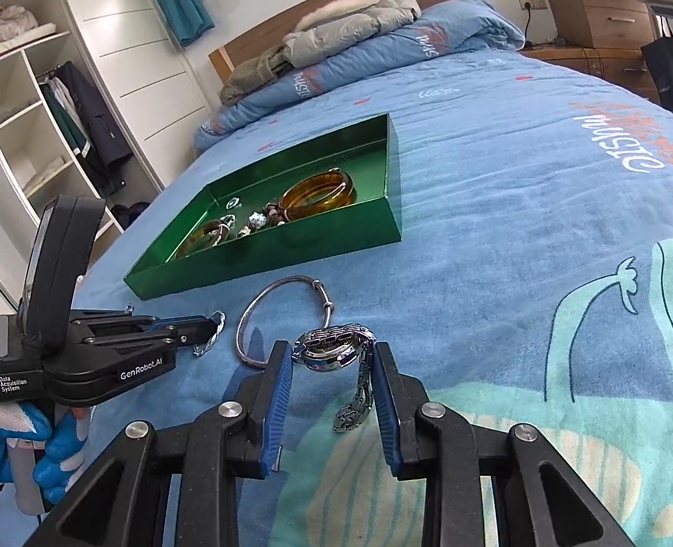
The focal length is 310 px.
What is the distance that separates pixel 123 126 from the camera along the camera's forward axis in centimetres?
121.3

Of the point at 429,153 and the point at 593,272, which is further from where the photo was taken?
the point at 429,153

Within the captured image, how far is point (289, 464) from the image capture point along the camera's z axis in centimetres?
12.2

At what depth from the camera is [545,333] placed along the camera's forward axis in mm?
108

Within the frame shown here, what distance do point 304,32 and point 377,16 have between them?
0.328m

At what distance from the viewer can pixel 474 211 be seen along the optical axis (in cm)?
19.6

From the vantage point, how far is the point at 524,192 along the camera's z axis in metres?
0.188

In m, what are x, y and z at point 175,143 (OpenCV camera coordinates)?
(-0.929, -0.751, 1.531)

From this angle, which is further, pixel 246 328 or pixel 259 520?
pixel 246 328

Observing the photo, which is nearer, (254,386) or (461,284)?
(254,386)

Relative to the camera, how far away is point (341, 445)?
0.119 m

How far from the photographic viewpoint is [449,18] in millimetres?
862

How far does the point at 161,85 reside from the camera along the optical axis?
55.64 inches

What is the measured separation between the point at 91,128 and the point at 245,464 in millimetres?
1734

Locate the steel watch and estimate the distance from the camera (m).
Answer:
(335, 346), 0.119 m

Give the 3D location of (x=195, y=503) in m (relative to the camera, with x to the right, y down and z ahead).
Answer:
(-0.027, 0.045, 0.045)

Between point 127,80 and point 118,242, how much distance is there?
1214 millimetres

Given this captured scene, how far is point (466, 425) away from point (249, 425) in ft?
0.185
